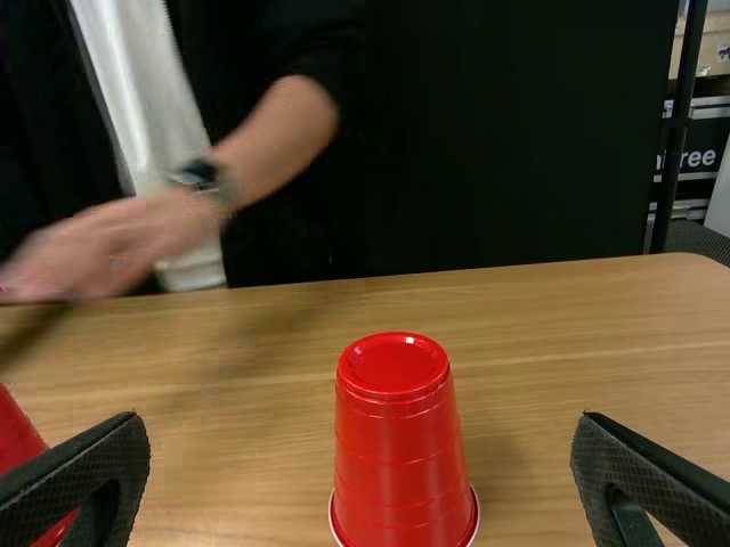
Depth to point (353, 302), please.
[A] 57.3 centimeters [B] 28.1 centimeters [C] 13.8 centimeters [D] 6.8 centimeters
[A]
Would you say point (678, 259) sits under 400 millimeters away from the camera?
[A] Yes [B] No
[B]
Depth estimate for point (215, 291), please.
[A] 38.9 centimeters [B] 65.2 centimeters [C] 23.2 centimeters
[B]
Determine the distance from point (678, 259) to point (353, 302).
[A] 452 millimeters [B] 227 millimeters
[A]
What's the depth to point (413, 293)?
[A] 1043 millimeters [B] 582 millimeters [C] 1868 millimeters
[B]
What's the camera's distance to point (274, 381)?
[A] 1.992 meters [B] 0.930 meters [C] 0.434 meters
[C]
